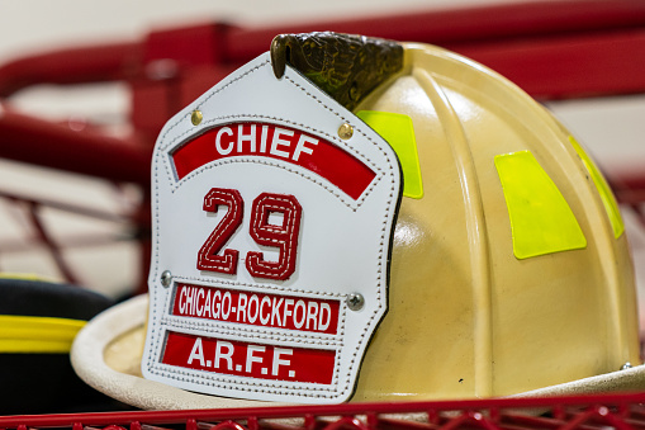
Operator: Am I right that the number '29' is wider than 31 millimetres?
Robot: yes
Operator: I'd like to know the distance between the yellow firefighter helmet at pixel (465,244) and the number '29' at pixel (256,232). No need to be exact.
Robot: approx 113 millimetres
